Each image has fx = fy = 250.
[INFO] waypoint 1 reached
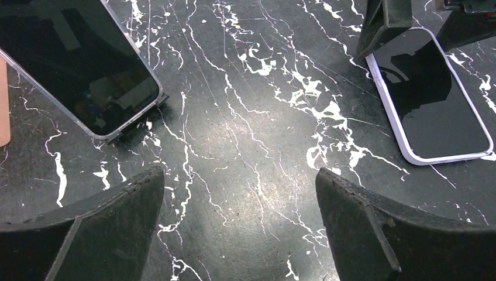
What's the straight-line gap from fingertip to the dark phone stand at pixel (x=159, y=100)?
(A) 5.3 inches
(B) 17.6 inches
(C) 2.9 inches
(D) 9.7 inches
(A) 5.3 inches
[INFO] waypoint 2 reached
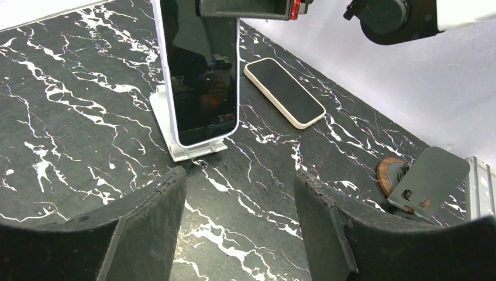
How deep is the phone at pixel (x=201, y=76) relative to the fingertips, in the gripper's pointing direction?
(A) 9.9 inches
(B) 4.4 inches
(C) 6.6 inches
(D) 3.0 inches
(B) 4.4 inches
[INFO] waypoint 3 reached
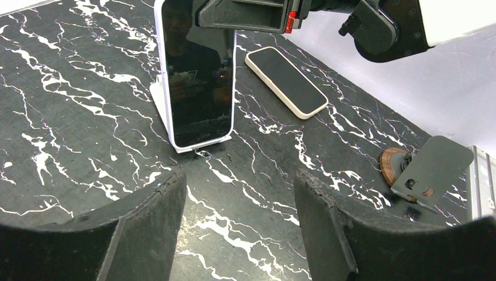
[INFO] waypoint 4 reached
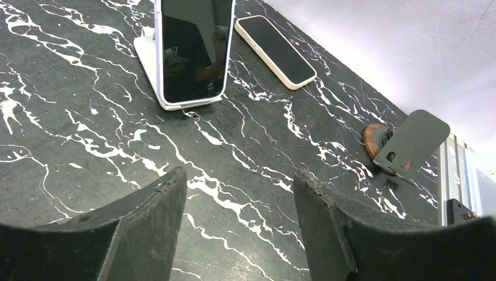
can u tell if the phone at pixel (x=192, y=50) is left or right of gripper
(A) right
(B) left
(B) left
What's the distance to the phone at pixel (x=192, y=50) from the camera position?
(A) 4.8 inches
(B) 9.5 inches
(B) 9.5 inches
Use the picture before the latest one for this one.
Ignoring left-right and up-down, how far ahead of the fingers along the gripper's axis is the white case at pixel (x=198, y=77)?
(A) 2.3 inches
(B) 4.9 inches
(B) 4.9 inches
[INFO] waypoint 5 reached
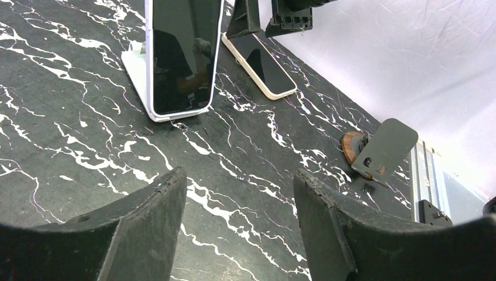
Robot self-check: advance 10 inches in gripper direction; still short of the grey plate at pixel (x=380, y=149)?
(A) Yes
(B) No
(B) No
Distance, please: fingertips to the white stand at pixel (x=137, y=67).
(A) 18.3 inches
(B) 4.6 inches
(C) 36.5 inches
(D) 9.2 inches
(D) 9.2 inches
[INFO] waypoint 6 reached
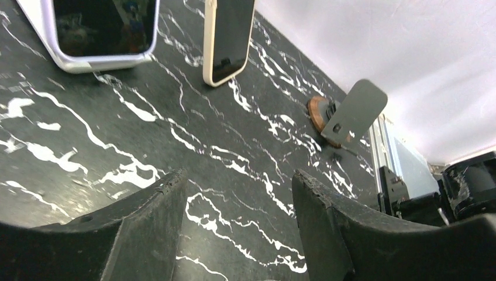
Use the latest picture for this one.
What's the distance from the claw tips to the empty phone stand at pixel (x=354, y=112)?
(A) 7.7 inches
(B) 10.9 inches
(B) 10.9 inches
